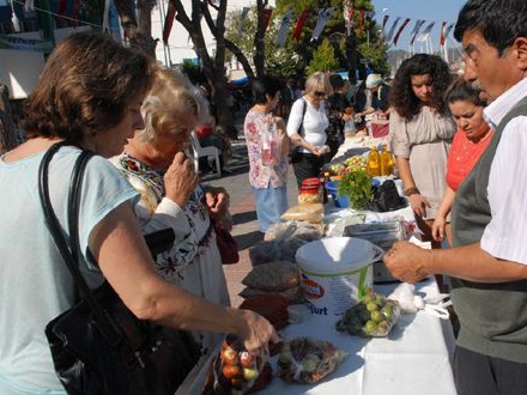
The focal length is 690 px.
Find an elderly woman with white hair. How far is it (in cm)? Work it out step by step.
Pixel: (177, 190)
Endpoints: (156, 71), (209, 346)
Size in pixels = √((209 - 156)² + (346 - 71)²) = 280 px
Actual size ≈ 107.7 cm
Depth = focal length · actual size / size in pixels = 690 · 107.7 / 280 = 265.4 cm
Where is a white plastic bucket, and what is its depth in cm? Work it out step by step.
Pixel: (335, 273)
Endpoints: (310, 313), (361, 238)
Size in pixels = √((361 - 310)² + (313 - 238)²) = 91 px
Actual size ≈ 34.4 cm
Depth = focal length · actual size / size in pixels = 690 · 34.4 / 91 = 260.8 cm
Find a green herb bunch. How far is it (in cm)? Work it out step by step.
Pixel: (357, 188)
Endpoints: (351, 172), (363, 208)
Size in pixels = √((363 - 351)² + (208 - 172)²) = 38 px
Actual size ≈ 21.9 cm
Depth = focal length · actual size / size in pixels = 690 · 21.9 / 38 = 397.7 cm
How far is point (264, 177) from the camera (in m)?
5.085
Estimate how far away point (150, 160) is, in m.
2.686
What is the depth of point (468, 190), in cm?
220.2
